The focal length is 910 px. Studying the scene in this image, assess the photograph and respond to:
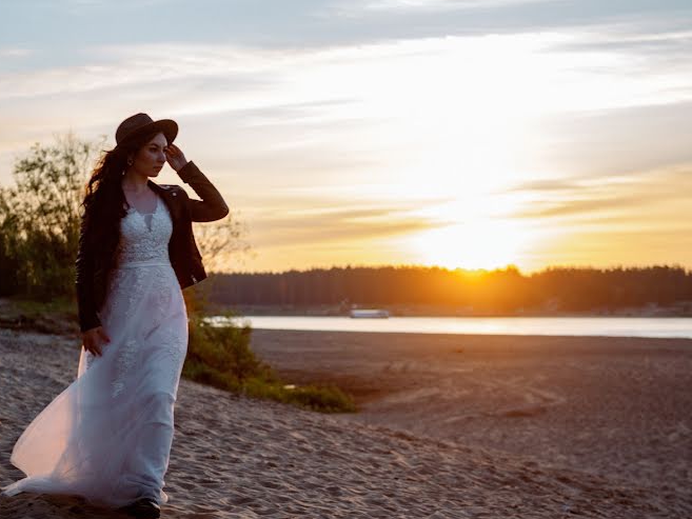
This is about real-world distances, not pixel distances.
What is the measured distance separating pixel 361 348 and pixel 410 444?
30472mm

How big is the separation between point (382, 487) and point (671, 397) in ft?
54.1

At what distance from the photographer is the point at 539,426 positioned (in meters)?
19.5

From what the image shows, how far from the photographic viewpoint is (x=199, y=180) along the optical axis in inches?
239

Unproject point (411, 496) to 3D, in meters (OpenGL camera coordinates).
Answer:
(0.66, -2.41, -9.20)

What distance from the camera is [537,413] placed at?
2145 cm

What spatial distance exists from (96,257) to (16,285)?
1919cm

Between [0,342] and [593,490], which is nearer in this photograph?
[593,490]

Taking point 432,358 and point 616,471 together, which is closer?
point 616,471

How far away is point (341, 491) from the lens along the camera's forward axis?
879cm

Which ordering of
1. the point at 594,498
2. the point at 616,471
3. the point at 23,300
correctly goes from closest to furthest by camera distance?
the point at 594,498 → the point at 616,471 → the point at 23,300

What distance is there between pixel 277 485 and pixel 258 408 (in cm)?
576

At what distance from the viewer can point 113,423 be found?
5.58 meters

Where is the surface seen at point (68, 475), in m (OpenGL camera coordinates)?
(-1.74, -1.35, -5.61)

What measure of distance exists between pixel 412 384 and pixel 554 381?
14.3 feet

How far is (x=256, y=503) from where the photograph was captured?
24.7ft

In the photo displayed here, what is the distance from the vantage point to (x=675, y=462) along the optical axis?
51.5 feet

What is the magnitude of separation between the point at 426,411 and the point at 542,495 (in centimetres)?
1091

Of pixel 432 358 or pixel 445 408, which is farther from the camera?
pixel 432 358

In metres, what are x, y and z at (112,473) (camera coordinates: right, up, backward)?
(-1.45, -1.33, -5.57)

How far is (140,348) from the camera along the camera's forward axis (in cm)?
568

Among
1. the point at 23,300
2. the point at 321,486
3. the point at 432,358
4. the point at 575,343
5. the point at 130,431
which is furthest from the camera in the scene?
the point at 575,343

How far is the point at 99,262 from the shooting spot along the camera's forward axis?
5.66 metres
